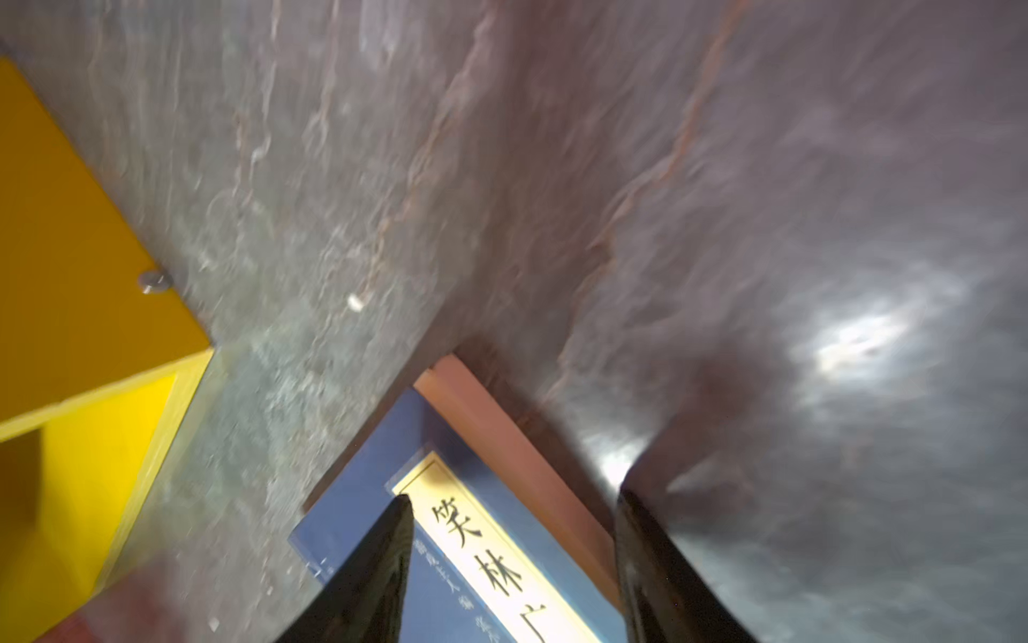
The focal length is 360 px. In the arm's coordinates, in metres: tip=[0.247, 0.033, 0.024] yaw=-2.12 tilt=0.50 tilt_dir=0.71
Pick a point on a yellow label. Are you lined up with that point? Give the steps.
Yellow label: pixel (494, 566)
Spot straight below the gripper: (503, 518)
Gap right in the image: about -0.002 m
Gap up in the image: about -0.015 m
Image right, in the arm's axes = (cos(yaw), sin(yaw)) = (cos(-2.12), sin(-2.12)) = (-0.522, -0.853)
Image up, in the arm's axes = (-sin(yaw), cos(yaw)) = (0.853, -0.522)
Move = gap right * image right + gap up * image up = -0.002 * (-0.522, -0.853) + (-0.015) * (0.853, -0.522) = (-0.012, 0.010) m
New position = tip + move = (0.247, 0.033) + (-0.012, 0.010) = (0.235, 0.043) m
Length of the move = sqrt((-0.012)^2 + 0.010^2) = 0.016 m
Lined up (within 0.02 m)? 0.016 < 0.02, so yes
